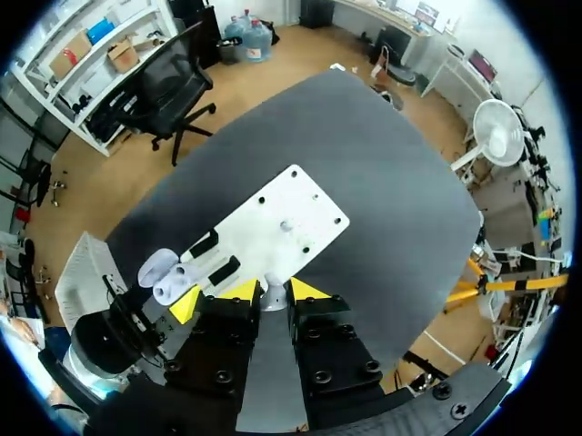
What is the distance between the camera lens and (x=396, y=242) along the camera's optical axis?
1.117 feet

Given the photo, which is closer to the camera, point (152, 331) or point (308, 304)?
point (308, 304)

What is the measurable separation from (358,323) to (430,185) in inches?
14.38

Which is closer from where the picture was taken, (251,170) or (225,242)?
(225,242)

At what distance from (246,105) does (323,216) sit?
1.339m

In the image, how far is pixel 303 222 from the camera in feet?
1.142

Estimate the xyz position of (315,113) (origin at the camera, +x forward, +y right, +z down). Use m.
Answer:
(0.416, 0.083, -0.236)

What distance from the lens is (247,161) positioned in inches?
15.22

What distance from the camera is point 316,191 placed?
0.362 meters

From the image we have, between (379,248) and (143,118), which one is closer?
(379,248)

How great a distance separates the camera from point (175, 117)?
84.9 cm

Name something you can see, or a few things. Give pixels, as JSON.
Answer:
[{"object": "earbud", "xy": [269, 292]}]

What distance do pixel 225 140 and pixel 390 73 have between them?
5.060ft

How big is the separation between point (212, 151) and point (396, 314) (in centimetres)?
53.4

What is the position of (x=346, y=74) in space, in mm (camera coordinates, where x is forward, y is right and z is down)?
(461, 207, -427)

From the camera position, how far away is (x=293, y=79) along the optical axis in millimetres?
1403

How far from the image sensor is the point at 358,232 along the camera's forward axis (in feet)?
1.139

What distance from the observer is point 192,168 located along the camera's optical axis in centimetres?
38.6
